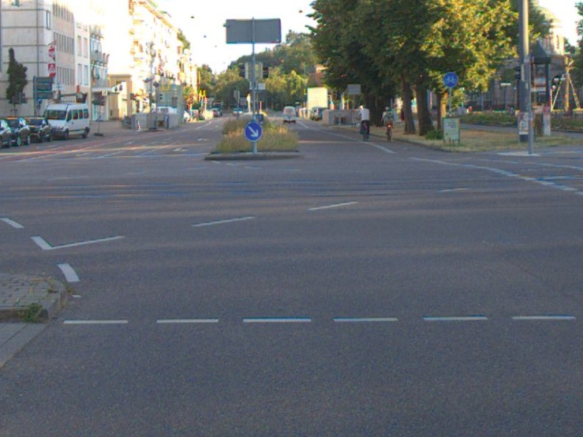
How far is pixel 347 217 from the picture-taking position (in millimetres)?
18392

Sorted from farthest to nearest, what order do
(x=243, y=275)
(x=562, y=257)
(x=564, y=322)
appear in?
(x=562, y=257) > (x=243, y=275) > (x=564, y=322)

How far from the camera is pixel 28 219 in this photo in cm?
1854

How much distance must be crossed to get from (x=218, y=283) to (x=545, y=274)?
10.7 ft

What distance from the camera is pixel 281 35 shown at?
150ft

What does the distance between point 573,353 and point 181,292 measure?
405cm

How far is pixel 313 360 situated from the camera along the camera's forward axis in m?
8.32

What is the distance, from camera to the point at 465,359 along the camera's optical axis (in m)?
8.41

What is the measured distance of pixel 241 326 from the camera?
962cm

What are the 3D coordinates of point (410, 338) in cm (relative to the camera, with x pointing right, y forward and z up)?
(84, 910, -80)

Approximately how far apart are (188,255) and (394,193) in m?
9.22

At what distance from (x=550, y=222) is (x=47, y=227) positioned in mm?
6837

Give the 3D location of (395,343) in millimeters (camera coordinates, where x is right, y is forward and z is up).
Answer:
(729, 9015, -830)

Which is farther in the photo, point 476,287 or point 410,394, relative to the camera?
point 476,287

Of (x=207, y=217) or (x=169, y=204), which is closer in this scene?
(x=207, y=217)

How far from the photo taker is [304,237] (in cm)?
1594

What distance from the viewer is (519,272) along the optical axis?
12660mm

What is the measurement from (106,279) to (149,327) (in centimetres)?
269

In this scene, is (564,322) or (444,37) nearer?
(564,322)

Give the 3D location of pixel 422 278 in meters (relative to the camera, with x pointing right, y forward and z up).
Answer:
(1.26, 12.30, -0.55)

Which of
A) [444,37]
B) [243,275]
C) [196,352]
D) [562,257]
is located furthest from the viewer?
[444,37]

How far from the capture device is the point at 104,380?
7.75 meters

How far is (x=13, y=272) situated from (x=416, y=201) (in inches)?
361
